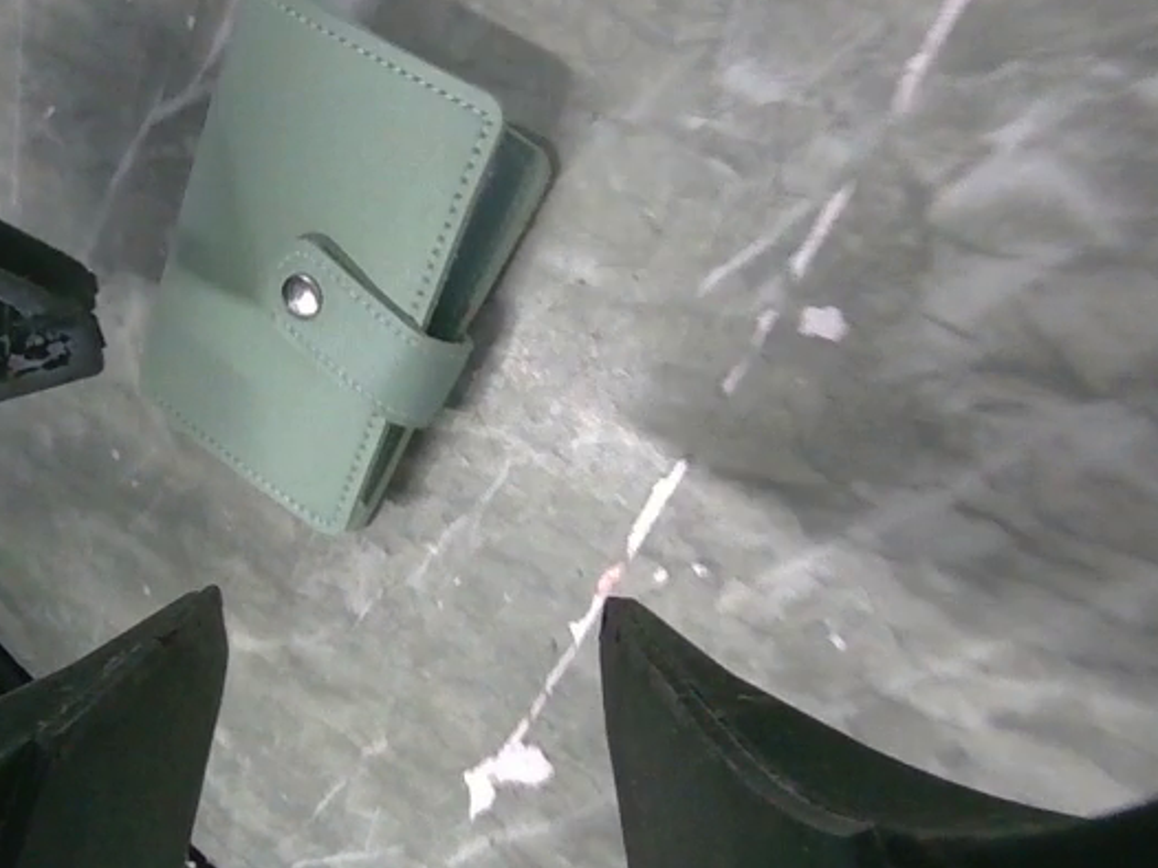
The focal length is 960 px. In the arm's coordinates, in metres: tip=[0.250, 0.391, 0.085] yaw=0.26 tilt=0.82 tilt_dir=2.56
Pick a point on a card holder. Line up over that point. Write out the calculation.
Card holder: at (366, 188)
Spot straight below the gripper: (607, 505)
Gap right in the picture ≈ -0.045 m
Gap up in the picture ≈ 0.064 m
Picture right, in the arm's axes = (cos(yaw), sin(yaw)) = (cos(0.26), sin(0.26)) = (0.966, 0.257)
Picture up, in the arm's axes = (-sin(yaw), cos(yaw)) = (-0.257, 0.966)
Move = gap right × picture right + gap up × picture up = -0.045 × (0.966, 0.257) + 0.064 × (-0.257, 0.966) = (-0.060, 0.050) m
Target = tip + move = (0.250, 0.391) + (-0.060, 0.050) = (0.190, 0.441) m
Length of the move = √((-0.060)² + 0.050²) = 0.078 m
Lined up already (within 0.02 m)? 0.078 ≥ 0.02, so no
